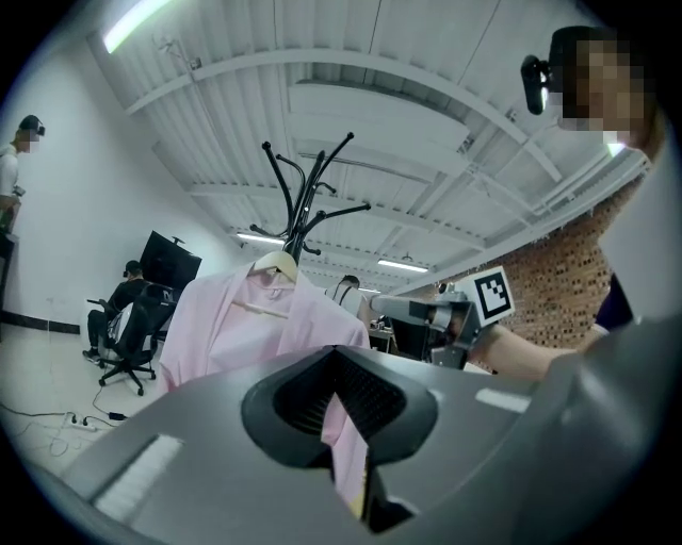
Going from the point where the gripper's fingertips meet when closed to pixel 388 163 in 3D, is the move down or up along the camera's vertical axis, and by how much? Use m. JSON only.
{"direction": "up", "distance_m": 1.067}

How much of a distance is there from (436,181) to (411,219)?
2.427 ft

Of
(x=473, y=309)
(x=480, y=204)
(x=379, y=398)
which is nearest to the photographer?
(x=379, y=398)

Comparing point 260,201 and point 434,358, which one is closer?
point 434,358

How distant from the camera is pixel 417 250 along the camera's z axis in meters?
3.37

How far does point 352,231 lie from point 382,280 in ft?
6.32

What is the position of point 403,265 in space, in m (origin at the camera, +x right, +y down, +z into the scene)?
(1.360, -0.093, 3.253)

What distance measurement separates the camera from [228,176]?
2.05 m

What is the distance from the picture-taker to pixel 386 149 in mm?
1168

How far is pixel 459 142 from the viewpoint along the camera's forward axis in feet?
2.95

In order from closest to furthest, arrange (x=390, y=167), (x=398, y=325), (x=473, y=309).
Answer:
(x=473, y=309), (x=398, y=325), (x=390, y=167)

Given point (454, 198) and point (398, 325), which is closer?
point (398, 325)

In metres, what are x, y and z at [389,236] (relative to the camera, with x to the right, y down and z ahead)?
(1.013, -0.664, 3.099)

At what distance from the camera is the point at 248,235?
10.365 feet

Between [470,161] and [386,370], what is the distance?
5.819 feet

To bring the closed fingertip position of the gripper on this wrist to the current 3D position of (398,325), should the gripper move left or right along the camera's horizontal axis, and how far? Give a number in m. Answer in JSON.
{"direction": "right", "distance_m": 0.073}

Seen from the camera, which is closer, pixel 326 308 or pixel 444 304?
pixel 444 304

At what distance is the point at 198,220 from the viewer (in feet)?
8.76

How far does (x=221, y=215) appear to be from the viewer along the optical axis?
316.9 cm

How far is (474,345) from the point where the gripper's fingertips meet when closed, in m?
0.17

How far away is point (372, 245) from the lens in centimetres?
357.8

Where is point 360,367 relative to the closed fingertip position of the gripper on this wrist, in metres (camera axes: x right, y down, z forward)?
(0.004, -0.002, -0.033)

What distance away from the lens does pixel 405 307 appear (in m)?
0.20

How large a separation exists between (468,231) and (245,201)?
4.09m

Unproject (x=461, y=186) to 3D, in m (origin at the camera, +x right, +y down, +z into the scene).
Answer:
(1.548, -1.048, 1.603)

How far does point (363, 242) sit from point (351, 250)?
49.8 cm

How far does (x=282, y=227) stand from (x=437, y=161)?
122.64 inches
